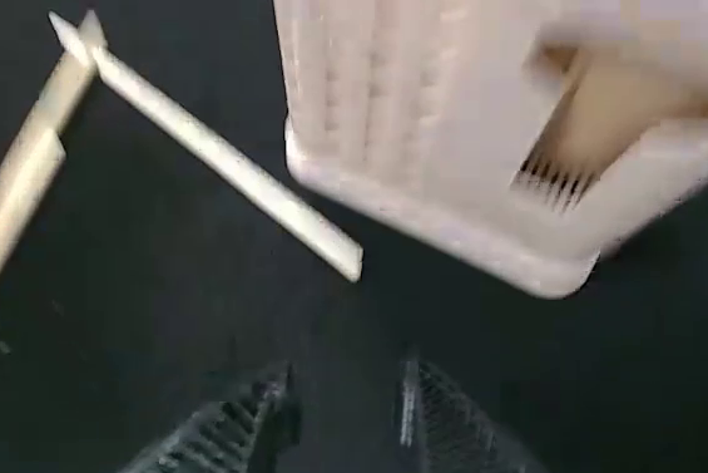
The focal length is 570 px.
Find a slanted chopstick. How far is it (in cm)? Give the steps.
Location: (226, 156)
Endpoints: (51, 23), (361, 267)
Size in the image = √((361 - 51)² + (267 - 23)²) = 395 px
True size ≈ 17.6 cm
Depth = focal length × true size / size in the image = 570 × 17.6 / 395 = 25.4 cm
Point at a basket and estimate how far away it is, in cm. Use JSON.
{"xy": [439, 124], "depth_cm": 18.1}
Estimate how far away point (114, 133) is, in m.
0.240
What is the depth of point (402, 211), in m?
0.232
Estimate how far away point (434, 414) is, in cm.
11.5
